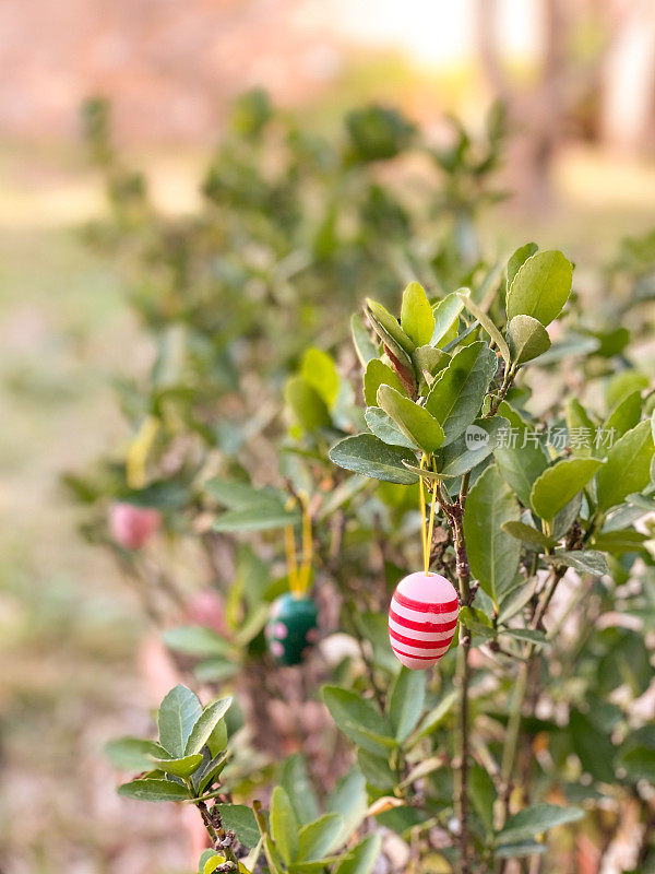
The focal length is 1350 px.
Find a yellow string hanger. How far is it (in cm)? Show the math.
Pixel: (423, 519)
Opposite edges: (424, 455), (427, 575)
Size in pixels = √((427 - 424)² + (575 - 455)²) = 120 px
Actual size ≈ 5.1 cm
Depth = focal length × actual size / size in pixels = 1350 × 5.1 / 120 = 57.4 cm
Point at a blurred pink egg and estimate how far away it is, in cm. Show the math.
Pixel: (133, 524)
Opposite edges: (109, 526), (161, 523)
Size in pixels = √((161 - 109)² + (526 - 523)²) = 52 px
Actual size ≈ 3.7 cm
Depth = focal length × actual size / size in pixels = 1350 × 3.7 / 52 = 96.1 cm
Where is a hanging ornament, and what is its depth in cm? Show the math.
Pixel: (424, 607)
Opposite edges: (419, 669), (424, 457)
Size in pixels = √((424 - 419)² + (669 - 457)²) = 212 px
Actual size ≈ 8.6 cm
Depth = focal length × actual size / size in pixels = 1350 × 8.6 / 212 = 54.8 cm
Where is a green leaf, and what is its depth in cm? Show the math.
Pixel: (490, 532)
Opposite edges: (488, 468), (495, 601)
Size in pixels = √((495 - 488)² + (601 - 468)²) = 133 px
Actual size ≈ 5.6 cm
Depth = focal length × actual size / size in pixels = 1350 × 5.6 / 133 = 56.8 cm
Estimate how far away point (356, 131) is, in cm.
113.6
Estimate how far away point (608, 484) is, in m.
0.555
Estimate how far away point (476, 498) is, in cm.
56.1
